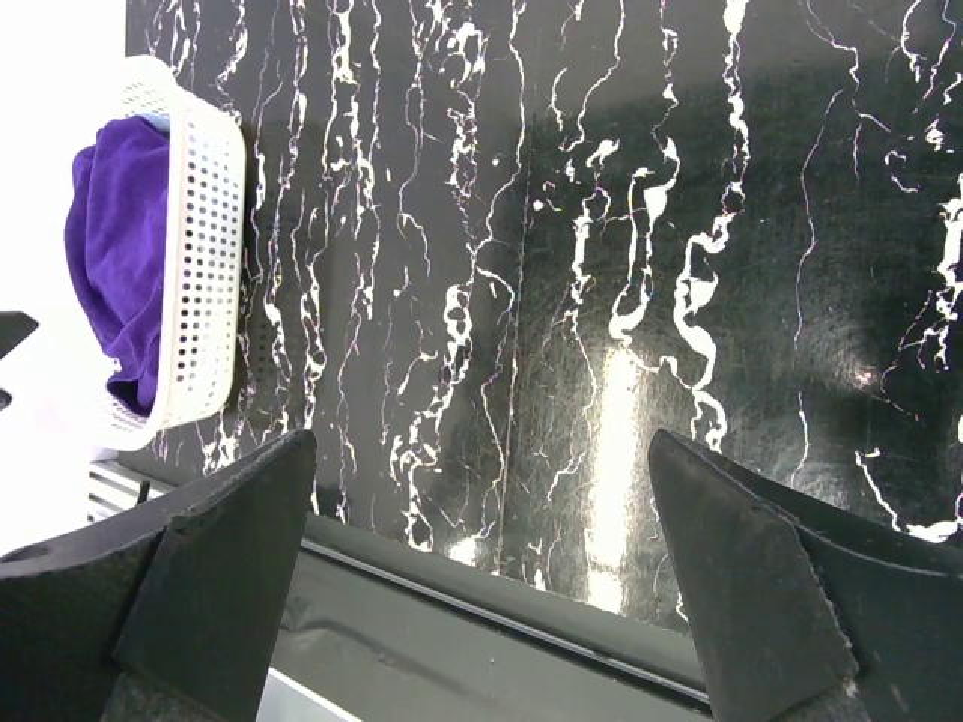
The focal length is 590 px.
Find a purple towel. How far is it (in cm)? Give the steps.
Position in the image: (115, 229)
Endpoints: (108, 390), (120, 121)
Size in pixels = sqrt((120 - 108)^2 + (390 - 121)^2) = 269 px
Actual size: about 26.2 cm
Distance = focal length * actual size / size in pixels = 590 * 26.2 / 269 = 57.5 cm
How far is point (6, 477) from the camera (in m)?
0.703
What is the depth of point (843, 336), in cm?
29.5
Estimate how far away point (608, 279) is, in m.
0.366
